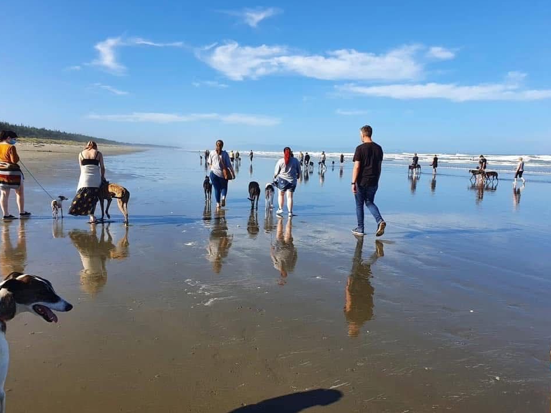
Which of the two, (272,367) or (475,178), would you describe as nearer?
(272,367)

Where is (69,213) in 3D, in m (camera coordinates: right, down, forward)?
(-3.98, 0.14, 7.24)

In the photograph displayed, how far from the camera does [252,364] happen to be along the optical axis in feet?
8.88

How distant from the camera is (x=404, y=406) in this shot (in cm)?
232

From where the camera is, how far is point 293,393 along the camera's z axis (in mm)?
2425

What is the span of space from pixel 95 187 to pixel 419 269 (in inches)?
244

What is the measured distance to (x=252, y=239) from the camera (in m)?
6.64

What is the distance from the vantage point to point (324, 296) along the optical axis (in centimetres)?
401

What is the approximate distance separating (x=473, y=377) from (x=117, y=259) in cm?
432

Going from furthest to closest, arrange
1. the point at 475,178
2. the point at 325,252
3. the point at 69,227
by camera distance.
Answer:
the point at 475,178
the point at 69,227
the point at 325,252

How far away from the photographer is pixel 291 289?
4178 mm

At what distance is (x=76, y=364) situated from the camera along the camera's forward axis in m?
2.63

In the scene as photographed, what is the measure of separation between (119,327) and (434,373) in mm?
2509

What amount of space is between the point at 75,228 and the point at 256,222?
3.60 m

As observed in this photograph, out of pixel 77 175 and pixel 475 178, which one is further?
pixel 475 178

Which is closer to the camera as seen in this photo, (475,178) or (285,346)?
(285,346)

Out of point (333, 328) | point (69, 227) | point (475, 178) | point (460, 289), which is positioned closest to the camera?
point (333, 328)

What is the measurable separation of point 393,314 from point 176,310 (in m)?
2.06

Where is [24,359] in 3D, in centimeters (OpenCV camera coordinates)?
(-178, 108, 266)

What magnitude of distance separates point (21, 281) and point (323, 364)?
6.73 feet

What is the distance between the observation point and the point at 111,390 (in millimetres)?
2379

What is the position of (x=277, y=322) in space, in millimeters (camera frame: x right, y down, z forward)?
(16, 1038, 3348)

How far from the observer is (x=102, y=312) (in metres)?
3.44
